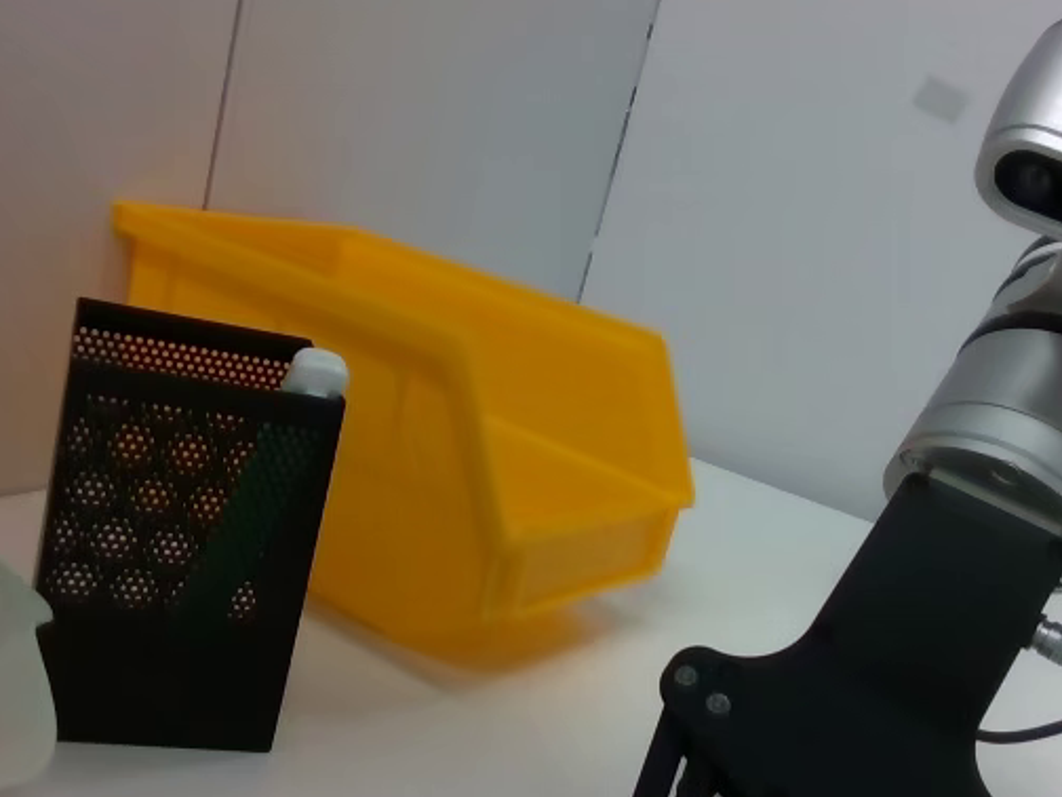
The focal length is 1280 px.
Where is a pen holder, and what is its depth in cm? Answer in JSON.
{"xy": [192, 469], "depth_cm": 34.0}
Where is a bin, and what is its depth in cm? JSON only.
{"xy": [449, 437], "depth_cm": 43.5}
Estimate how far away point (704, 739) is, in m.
0.28
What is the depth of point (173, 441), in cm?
33.6
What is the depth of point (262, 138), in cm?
57.8
